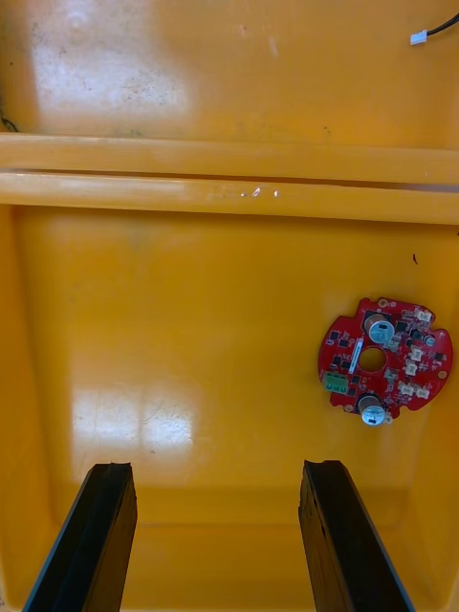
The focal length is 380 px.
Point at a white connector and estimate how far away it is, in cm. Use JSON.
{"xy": [420, 36], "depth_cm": 20.9}
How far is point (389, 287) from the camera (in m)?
0.260
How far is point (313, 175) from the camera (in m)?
0.174
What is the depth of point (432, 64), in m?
0.217
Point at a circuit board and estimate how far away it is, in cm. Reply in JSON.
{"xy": [415, 361], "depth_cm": 26.1}
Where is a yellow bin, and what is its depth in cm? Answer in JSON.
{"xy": [177, 236], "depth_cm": 24.6}
